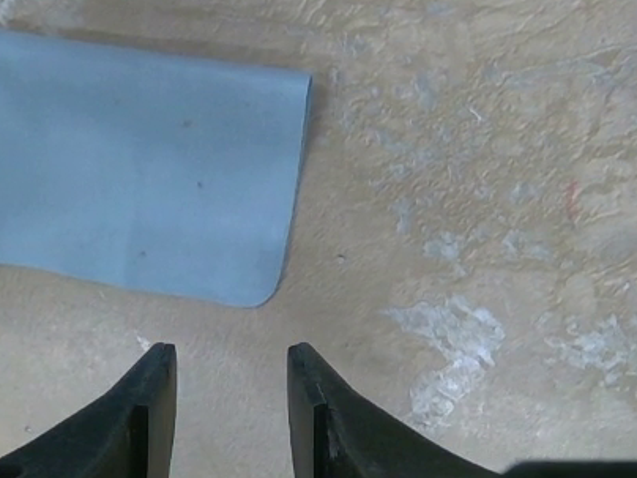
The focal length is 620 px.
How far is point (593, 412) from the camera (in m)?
0.166
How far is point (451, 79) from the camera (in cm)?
15.2
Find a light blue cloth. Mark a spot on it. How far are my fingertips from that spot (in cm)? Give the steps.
Where the fingertips would meet: pixel (231, 356), depth ≈ 15.0 cm
Light blue cloth: pixel (111, 164), depth ≈ 17.3 cm
Ahead = object depth - fingertip depth = 17.3 - 15.0 = 2.3 cm
Right of the fingertips ≈ -3.4 cm
Down from the fingertips ≈ -5.1 cm
Straight-line distance = sqrt(ahead^2 + right^2 + down^2) = sqrt(2.3^2 + (-3.4)^2 + (-5.1)^2) = 6.5 cm
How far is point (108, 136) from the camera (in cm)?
17.0
